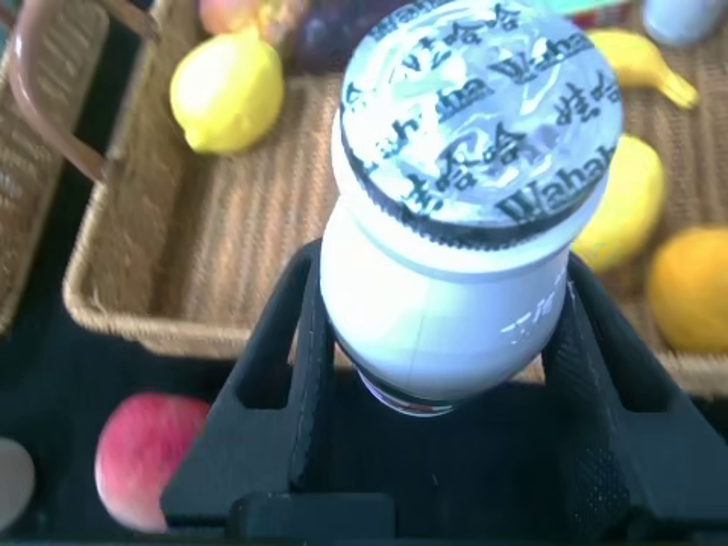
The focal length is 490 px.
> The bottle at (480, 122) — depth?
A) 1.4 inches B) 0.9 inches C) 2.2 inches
C) 2.2 inches
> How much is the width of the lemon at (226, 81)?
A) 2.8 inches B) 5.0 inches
A) 2.8 inches
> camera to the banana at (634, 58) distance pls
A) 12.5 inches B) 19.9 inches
A) 12.5 inches
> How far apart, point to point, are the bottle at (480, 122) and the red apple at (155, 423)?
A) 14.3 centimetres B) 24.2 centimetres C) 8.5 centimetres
B) 24.2 centimetres
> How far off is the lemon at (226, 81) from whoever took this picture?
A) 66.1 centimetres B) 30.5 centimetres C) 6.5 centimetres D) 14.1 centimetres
B) 30.5 centimetres
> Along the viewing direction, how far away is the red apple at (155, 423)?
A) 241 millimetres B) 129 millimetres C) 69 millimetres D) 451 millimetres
A) 241 millimetres
